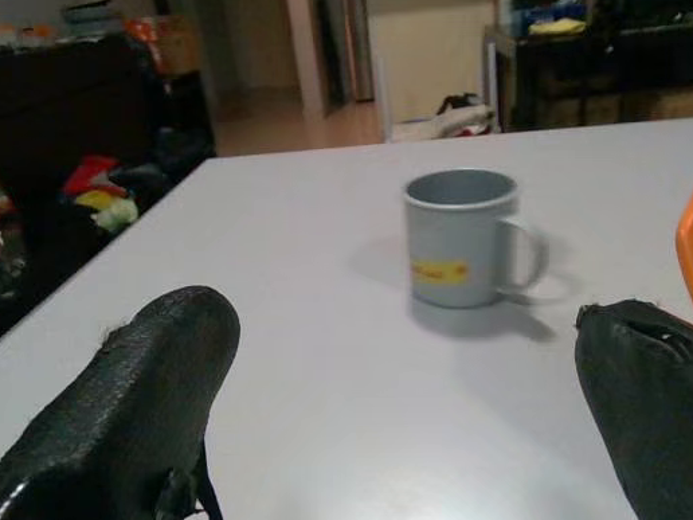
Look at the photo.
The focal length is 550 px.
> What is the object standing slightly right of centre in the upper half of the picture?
A grey mug
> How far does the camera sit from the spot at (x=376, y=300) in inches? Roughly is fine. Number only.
16
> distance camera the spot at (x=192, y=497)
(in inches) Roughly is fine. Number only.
3
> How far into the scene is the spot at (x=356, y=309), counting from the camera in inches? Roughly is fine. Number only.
16
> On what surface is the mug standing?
On the white table
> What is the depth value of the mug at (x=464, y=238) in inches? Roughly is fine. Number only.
14
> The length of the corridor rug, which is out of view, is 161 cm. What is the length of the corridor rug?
The corridor rug is 161 cm long.
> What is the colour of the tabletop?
White
